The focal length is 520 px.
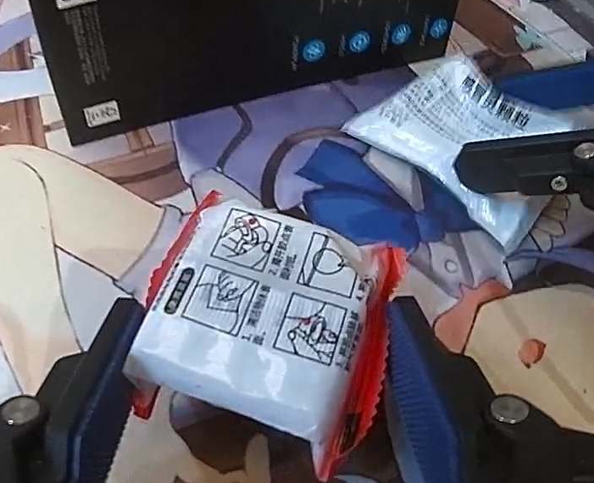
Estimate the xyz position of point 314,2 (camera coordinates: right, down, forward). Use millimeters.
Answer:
(7, -88, 180)

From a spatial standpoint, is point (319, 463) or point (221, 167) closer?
point (319, 463)

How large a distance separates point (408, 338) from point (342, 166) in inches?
3.76

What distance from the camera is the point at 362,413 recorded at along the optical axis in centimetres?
11.1

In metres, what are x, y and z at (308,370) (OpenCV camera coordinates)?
(0.002, 0.027, 0.105)

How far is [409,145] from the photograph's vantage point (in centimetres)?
18.6

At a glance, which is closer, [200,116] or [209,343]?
[209,343]

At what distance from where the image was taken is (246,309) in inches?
4.34

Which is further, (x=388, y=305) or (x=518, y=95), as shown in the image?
(x=518, y=95)

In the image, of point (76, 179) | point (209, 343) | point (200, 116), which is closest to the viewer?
point (209, 343)

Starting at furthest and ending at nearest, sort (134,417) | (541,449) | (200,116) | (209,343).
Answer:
(200,116)
(134,417)
(209,343)
(541,449)

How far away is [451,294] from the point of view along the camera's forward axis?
6.24 inches

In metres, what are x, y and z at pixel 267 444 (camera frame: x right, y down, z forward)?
(-0.007, 0.053, 0.129)

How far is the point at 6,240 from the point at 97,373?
0.095 metres

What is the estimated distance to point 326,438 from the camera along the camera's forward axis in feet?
0.334

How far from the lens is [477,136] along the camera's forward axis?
0.185m

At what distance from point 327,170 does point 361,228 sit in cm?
2.8

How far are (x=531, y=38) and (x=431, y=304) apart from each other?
7.34 inches

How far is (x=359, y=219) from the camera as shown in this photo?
0.571 ft

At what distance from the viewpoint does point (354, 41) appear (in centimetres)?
20.3

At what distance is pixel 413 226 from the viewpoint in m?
0.174

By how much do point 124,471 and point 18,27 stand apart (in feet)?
0.763

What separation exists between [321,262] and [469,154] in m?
0.066
